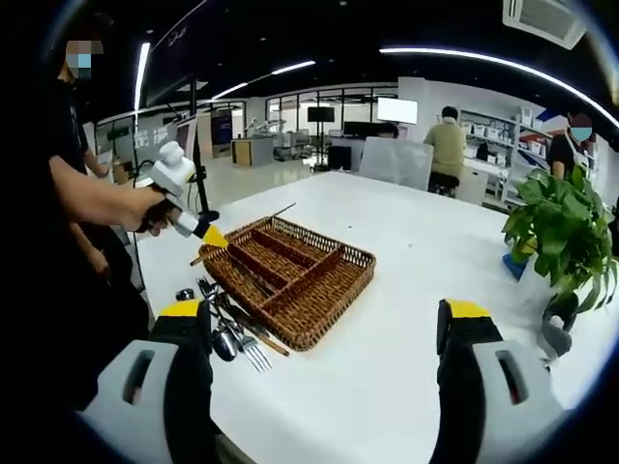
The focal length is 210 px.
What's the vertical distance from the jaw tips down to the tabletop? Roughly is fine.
20 centimetres

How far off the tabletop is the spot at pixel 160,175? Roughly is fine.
26 centimetres

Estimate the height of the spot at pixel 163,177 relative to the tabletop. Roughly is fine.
26 centimetres

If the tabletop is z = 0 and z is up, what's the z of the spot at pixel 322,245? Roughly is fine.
2 centimetres

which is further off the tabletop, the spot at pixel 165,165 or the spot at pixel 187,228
the spot at pixel 165,165

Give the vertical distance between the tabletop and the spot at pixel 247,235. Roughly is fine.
2 centimetres

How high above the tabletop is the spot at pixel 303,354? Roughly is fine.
0 centimetres

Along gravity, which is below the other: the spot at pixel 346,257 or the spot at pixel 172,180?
the spot at pixel 346,257

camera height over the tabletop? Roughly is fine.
31 centimetres

